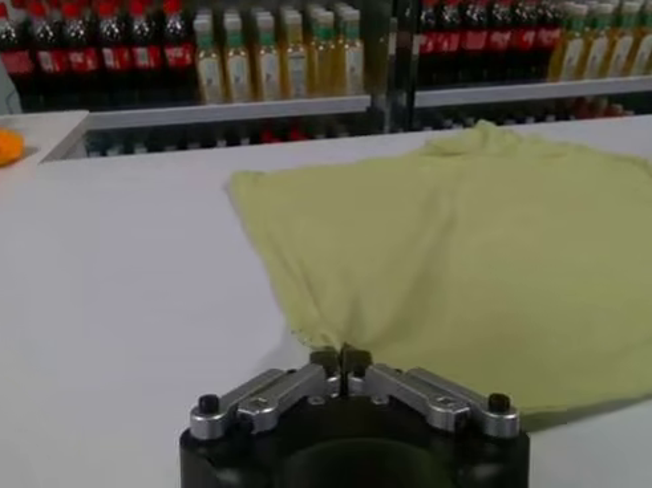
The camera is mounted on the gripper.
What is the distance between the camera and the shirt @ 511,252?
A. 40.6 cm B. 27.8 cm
A
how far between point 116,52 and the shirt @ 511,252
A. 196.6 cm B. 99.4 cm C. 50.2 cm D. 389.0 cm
B
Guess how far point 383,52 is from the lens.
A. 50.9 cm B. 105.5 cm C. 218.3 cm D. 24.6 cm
B
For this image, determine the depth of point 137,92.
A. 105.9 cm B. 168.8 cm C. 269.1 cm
A
